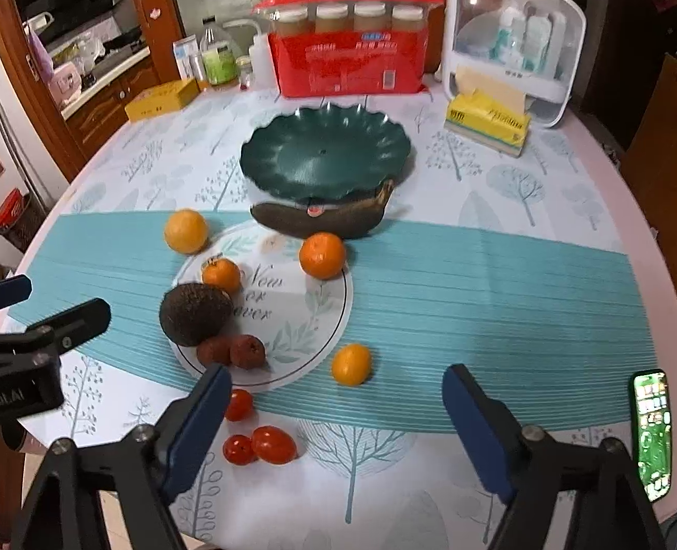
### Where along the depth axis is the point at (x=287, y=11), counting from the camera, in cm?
It's roughly 39.6 centimetres from the lens.

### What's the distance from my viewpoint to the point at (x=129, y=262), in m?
Approximately 0.352 metres.

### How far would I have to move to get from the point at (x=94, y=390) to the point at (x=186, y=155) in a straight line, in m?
The distance is about 0.401 metres.

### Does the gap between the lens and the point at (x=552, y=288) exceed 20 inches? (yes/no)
No.

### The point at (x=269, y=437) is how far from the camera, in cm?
About 21.2 centimetres from the camera.

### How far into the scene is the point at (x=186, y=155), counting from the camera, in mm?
It's about 476 millimetres away.

